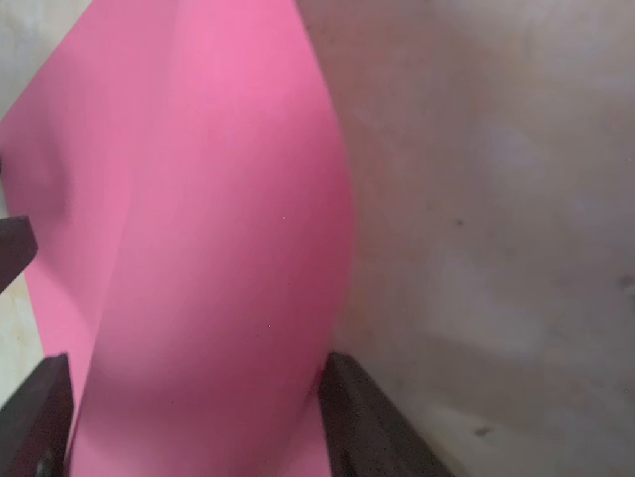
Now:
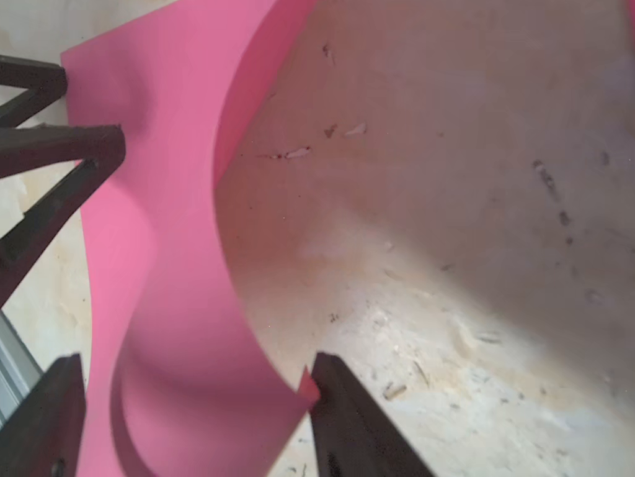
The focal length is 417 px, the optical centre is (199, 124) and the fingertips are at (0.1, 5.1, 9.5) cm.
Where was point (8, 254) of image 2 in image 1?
out of view
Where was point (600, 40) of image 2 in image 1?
out of view
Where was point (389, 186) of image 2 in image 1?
[394, 298]
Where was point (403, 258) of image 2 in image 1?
[416, 413]
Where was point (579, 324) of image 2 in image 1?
out of view
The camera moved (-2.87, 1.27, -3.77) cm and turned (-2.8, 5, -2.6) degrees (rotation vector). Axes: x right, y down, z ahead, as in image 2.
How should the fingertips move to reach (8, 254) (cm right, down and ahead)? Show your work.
Match in image 1: out of view, so can't triangulate
Estimated depth ~ 14.9 cm
Right of the camera ~ -6.8 cm
Down from the camera ~ 4.3 cm
Offset = (right, down, depth) - fingertips = (-6.8, 4.3, 14.9) - (0.1, 5.1, 9.5) = (-6.9, -0.8, 5.4) cm
Between the fingers? no
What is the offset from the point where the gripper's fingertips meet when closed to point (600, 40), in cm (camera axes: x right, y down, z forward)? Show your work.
Match in image 1: out of view, so can't triangulate
Estimated depth ~ 10.0 cm
Right of the camera = (x - centre x) * depth / focal length = (600 - 199) * 10.0 / 417 = 9.6 cm
Down from the camera = (y - centre y) * depth / focal length = (40 - 124) * 10.0 / 417 = -2.0 cm
Offset = (right, down, depth) - fingertips = (9.6, -2.0, 10.0) - (0.1, 5.1, 9.5) = (9.5, -7.1, 0.5) cm
Between the fingers? no
